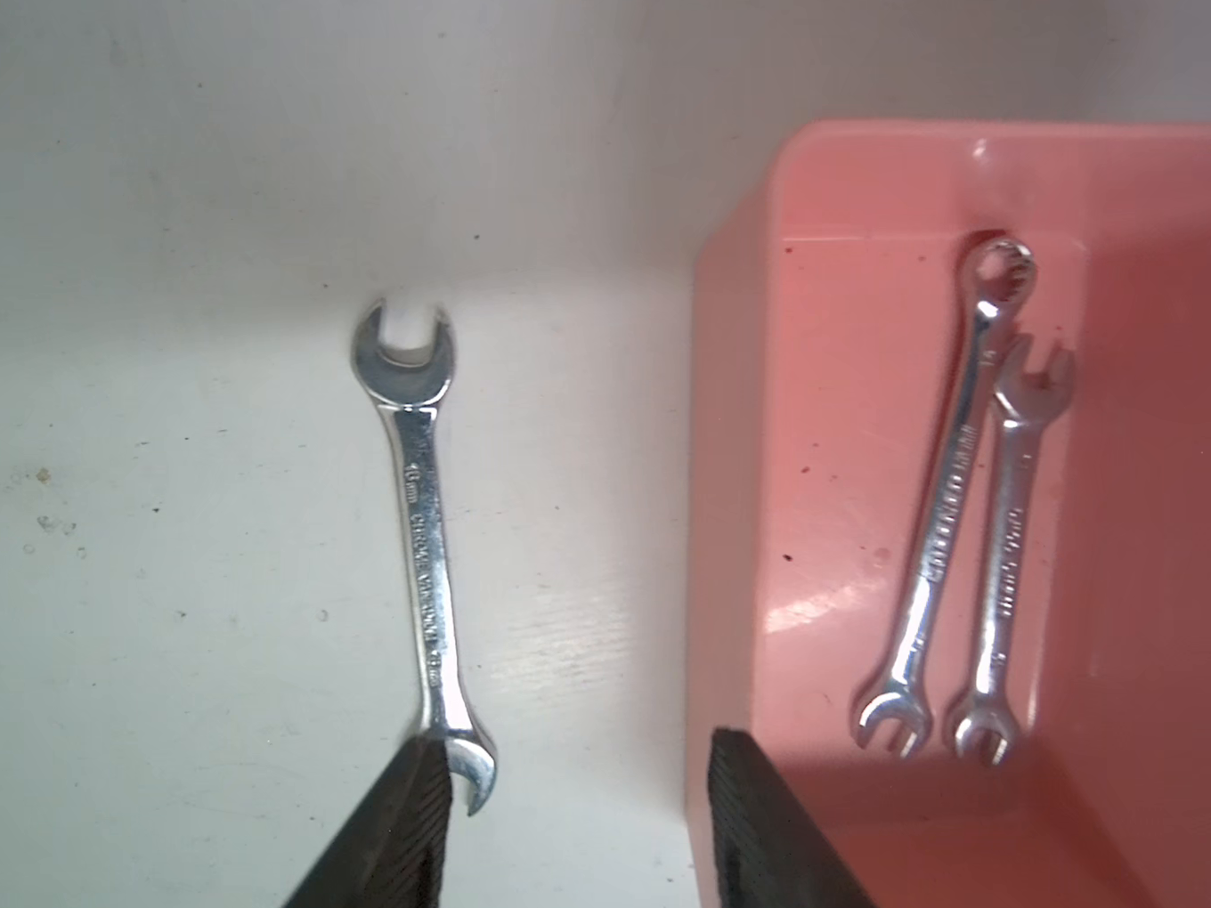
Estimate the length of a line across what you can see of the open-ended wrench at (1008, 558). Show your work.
Physical size ≈ 13.5 cm
Endpoints: (980, 745), (1036, 373)
Apparent size = sqrt((1036 - 980)^2 + (745 - 373)^2) = 376 px
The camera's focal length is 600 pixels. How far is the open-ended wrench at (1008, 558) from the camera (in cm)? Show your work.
Depth = focal length * physical size / apparent size = 600 * 13.5 / 376 = 21.5 cm
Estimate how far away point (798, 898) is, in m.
0.062
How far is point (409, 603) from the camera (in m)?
0.210
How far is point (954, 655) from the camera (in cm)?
22.6
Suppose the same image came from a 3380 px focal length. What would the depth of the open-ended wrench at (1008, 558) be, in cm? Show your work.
Depth = focal length * physical size / apparent size = 3380 * 13.5 / 376 = 121.4 cm
